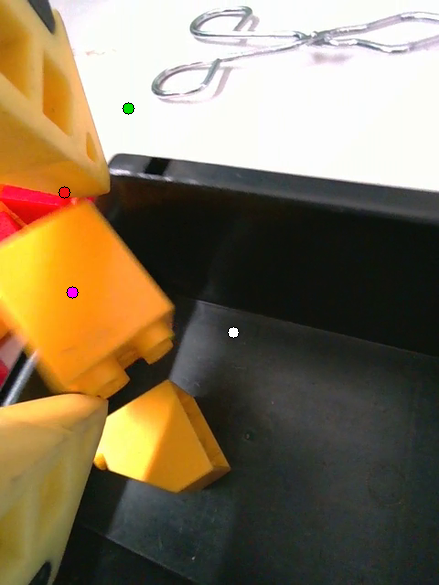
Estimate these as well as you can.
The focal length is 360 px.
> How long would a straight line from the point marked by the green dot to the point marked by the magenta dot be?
20.4 centimetres
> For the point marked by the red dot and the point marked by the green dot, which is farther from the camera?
the point marked by the green dot
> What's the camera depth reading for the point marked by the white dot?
15.4 centimetres
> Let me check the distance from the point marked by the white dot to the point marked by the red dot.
8.9 centimetres
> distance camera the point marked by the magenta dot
8.7 centimetres
